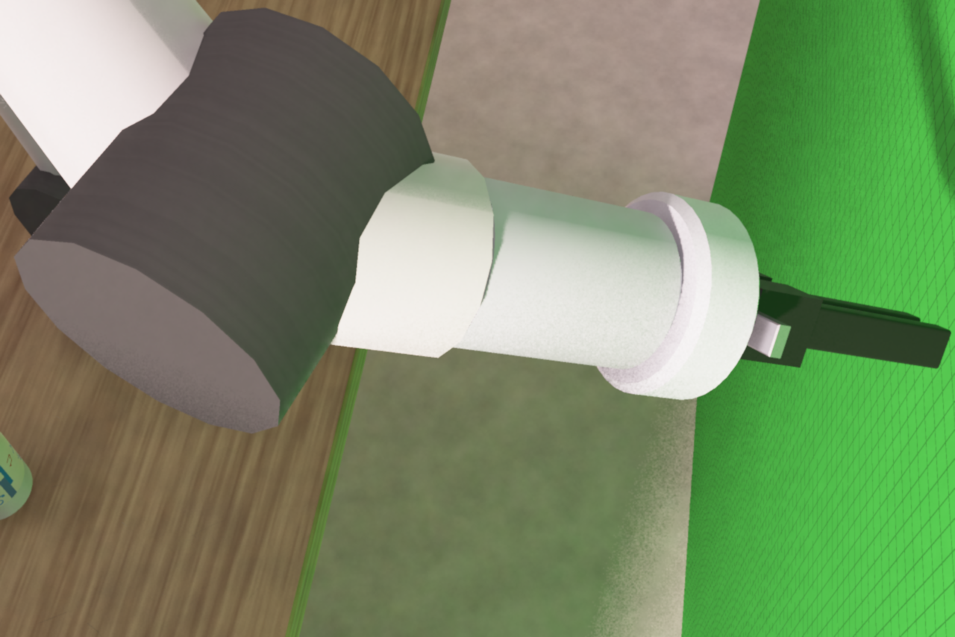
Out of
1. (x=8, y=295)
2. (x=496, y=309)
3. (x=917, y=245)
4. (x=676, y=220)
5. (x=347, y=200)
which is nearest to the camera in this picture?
(x=347, y=200)

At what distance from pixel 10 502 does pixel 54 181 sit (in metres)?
0.20

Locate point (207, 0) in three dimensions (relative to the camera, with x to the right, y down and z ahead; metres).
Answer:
(-0.218, -0.257, 0.947)

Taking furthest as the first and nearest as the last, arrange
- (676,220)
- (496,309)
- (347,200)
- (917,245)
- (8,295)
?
(8,295), (917,245), (676,220), (496,309), (347,200)

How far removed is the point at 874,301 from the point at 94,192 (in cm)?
56.2

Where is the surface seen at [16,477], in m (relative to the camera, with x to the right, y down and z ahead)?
(-0.275, 0.095, 0.699)

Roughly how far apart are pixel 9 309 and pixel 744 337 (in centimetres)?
56.4

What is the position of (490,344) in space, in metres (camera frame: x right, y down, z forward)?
(0.004, 0.008, 0.381)

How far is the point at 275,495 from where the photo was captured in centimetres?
71.7

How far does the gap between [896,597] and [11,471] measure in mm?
505

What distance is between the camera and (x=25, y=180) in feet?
2.25

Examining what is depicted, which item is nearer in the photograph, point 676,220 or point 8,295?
point 676,220

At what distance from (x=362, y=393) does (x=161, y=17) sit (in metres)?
1.48

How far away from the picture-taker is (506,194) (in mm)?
375

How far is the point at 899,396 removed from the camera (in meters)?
0.66

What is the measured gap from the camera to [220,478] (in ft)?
2.37

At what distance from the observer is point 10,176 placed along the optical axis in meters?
0.85

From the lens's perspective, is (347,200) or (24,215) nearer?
(347,200)

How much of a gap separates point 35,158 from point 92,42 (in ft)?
1.22

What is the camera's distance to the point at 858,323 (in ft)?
1.50

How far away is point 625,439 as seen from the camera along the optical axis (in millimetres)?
1752

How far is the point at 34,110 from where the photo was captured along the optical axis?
342 millimetres

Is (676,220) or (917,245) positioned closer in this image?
(676,220)
